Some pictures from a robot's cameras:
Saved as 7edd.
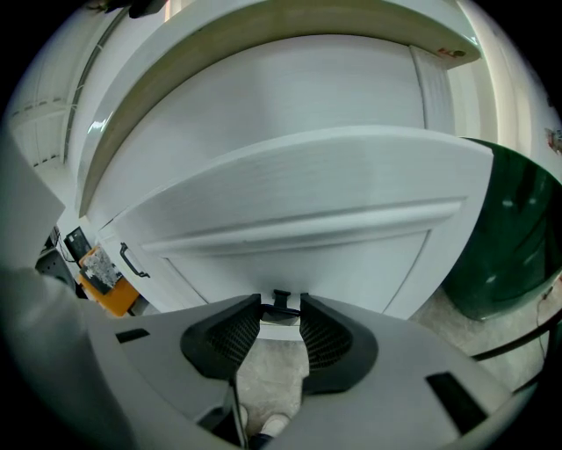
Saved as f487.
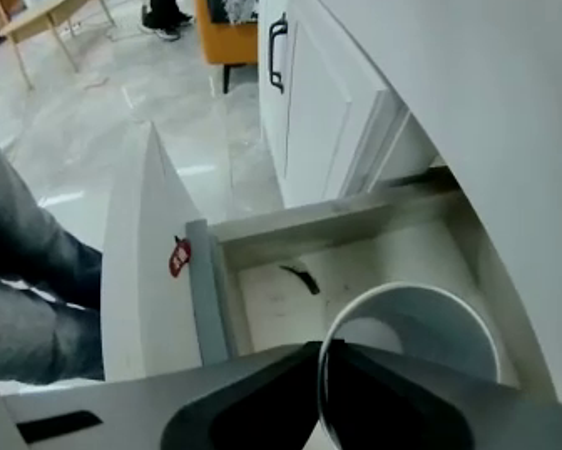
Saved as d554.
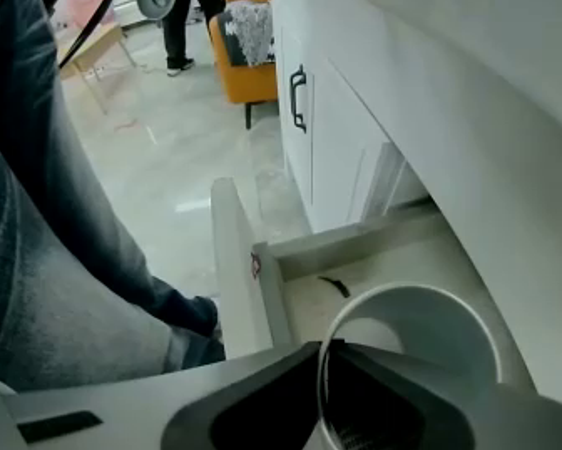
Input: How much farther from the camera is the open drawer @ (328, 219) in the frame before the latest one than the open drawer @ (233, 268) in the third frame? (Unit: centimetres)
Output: 2.7 cm
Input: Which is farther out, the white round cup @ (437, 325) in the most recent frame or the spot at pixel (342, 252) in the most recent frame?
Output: the spot at pixel (342, 252) in the most recent frame
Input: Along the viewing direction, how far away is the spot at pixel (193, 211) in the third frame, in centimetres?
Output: 99.8 cm
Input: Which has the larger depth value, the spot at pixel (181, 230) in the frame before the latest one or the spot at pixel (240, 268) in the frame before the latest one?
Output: the spot at pixel (240, 268) in the frame before the latest one
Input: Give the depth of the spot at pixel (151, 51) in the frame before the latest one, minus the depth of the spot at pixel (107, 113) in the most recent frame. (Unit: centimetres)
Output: -21.9 cm
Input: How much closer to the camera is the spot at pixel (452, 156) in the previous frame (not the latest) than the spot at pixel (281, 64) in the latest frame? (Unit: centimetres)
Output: 51.0 cm
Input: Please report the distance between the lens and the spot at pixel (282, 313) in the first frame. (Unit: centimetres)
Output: 9.8 cm
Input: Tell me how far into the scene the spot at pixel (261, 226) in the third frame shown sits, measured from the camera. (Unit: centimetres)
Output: 92.2 cm
